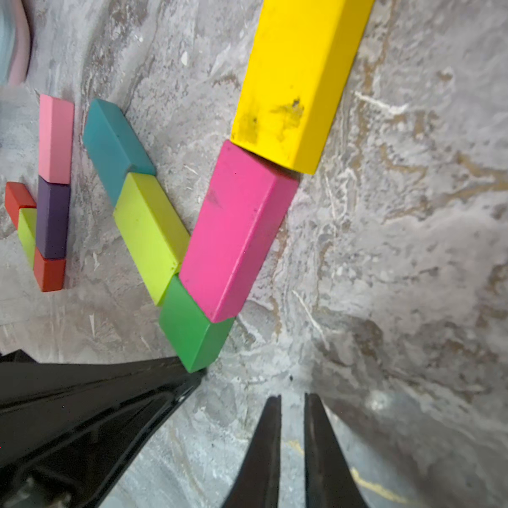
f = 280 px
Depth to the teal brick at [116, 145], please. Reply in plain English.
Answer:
Looking through the camera, the teal brick at [116, 145] is about 0.153 metres away.
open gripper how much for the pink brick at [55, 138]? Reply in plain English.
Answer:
Width-wise, the pink brick at [55, 138] comes in at 0.025 metres.
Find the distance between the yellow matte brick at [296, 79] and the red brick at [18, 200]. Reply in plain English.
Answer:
The straight-line distance between the yellow matte brick at [296, 79] and the red brick at [18, 200] is 0.355 metres.
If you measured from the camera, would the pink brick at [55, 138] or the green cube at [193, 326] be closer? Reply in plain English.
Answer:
Between the pink brick at [55, 138] and the green cube at [193, 326], the one closer to the camera is the green cube.
